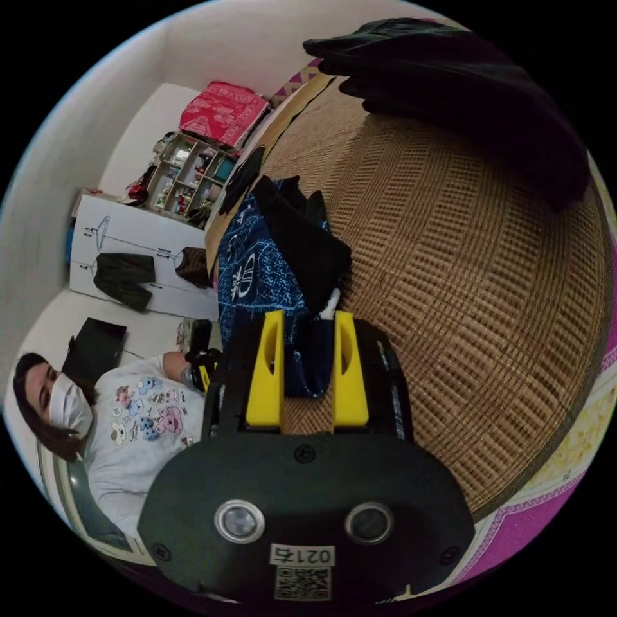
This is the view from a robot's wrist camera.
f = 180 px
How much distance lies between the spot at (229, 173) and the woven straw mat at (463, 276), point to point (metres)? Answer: Approximately 3.144 meters.
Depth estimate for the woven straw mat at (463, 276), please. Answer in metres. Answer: I'd estimate 0.111 meters.
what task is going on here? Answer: Handling clothes, possibly folding them
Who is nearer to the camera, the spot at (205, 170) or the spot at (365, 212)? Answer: That would be the spot at (365, 212).
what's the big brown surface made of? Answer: It looks like woven straw or a similar plant fiber.
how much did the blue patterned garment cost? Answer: Can't tell its price from the photo.
